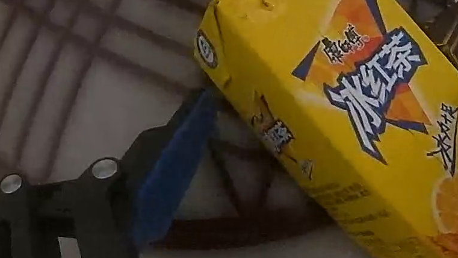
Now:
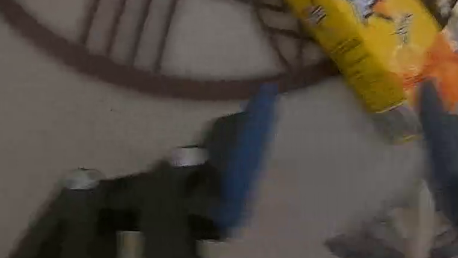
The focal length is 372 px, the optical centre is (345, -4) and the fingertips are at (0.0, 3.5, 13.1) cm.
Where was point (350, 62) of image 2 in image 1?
[352, 218]
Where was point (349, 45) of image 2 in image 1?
[347, 194]
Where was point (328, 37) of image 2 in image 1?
[305, 175]
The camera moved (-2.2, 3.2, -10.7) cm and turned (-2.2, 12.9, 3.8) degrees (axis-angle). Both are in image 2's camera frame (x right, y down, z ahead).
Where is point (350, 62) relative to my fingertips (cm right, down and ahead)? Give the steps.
In image 1: (352, 218)
Lens distortion: too large to triangulate
Depth ~ 20.8 cm
Right of the camera = (x - centre x) * depth / focal length = (350 - 345) * 20.8 / 372 = 0.3 cm
Down from the camera = (y - centre y) * depth / focal length = (62 - (-4)) * 20.8 / 372 = 3.7 cm
From the fingertips = (right, down, depth) - fingertips = (0.3, 3.7, 20.8) - (0.0, 3.5, 13.1) = (0.3, 0.2, 7.7) cm
Between the fingers? no
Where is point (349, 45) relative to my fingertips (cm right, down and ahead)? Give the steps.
In image 1: (347, 194)
Lens distortion: too large to triangulate
Depth ~ 20.3 cm
Right of the camera = (x - centre x) * depth / focal length = (349 - 345) * 20.3 / 372 = 0.2 cm
Down from the camera = (y - centre y) * depth / focal length = (45 - (-4)) * 20.3 / 372 = 2.7 cm
From the fingertips = (right, down, depth) - fingertips = (0.2, 2.7, 20.3) - (0.0, 3.5, 13.1) = (0.2, -0.8, 7.2) cm
Between the fingers? no
